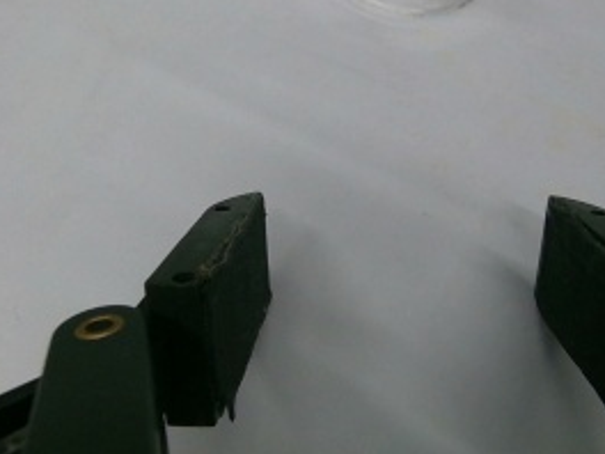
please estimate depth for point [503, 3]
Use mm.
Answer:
~147mm.
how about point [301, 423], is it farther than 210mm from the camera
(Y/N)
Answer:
N.
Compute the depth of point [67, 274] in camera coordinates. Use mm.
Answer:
~116mm.
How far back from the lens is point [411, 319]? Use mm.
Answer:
~103mm.
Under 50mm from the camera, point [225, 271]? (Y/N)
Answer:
N.
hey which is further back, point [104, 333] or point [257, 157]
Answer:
Point [257, 157].
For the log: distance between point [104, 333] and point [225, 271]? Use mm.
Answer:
~17mm.
